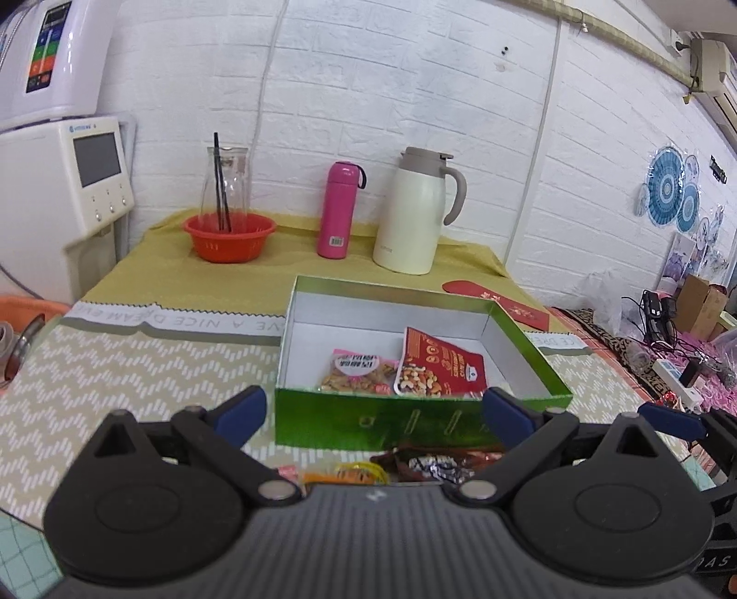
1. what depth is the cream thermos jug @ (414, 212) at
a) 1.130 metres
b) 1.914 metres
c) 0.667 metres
c
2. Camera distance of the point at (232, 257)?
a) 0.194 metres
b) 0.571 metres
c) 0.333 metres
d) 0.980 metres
b
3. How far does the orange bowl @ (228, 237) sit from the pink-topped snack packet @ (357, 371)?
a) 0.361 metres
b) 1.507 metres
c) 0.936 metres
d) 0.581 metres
a
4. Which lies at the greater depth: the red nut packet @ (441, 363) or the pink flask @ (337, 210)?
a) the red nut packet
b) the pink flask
b
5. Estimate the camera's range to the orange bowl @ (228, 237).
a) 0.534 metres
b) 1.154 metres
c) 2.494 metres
a
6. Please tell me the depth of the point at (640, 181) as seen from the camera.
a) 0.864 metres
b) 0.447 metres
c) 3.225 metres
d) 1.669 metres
a
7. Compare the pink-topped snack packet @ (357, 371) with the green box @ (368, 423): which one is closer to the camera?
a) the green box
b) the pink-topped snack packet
a
